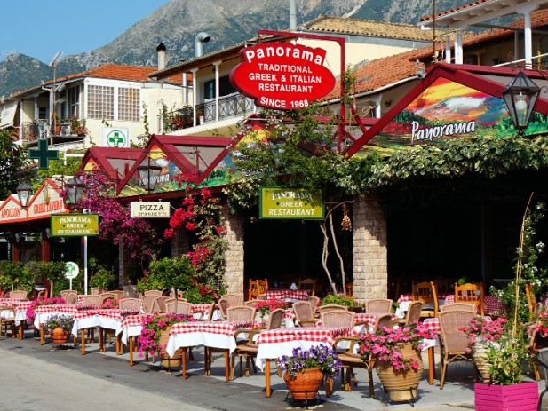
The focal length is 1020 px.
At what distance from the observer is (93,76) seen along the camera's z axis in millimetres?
54742

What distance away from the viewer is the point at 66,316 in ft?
71.0

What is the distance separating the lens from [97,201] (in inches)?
1055

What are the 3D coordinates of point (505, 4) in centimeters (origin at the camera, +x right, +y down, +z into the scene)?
(585, -506, 2577)

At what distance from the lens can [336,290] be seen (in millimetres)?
21176

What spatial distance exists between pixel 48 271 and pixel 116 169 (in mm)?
4332

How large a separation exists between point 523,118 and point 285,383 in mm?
4751

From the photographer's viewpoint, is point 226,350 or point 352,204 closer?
point 226,350

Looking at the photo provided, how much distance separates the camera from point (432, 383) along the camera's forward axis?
553 inches

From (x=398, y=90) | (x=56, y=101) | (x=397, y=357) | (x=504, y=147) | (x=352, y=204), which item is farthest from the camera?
(x=56, y=101)

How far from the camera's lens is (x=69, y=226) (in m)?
25.1

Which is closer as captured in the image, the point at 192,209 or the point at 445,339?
the point at 445,339

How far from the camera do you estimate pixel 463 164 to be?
53.7 ft

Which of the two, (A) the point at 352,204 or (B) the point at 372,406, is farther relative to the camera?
(A) the point at 352,204

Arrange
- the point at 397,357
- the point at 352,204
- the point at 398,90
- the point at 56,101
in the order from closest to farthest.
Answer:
the point at 397,357
the point at 352,204
the point at 398,90
the point at 56,101

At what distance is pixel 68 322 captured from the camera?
70.6ft

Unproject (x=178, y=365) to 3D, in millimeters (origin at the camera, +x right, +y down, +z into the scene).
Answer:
(-1592, 2678, 17151)

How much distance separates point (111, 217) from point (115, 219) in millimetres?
113

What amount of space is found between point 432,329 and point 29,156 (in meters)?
30.2

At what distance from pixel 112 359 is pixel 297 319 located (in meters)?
4.21

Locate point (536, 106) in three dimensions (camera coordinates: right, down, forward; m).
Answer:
(3.90, -1.47, 15.20)

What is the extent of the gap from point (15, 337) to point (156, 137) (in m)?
5.89

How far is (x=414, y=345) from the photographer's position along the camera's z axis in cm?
1235
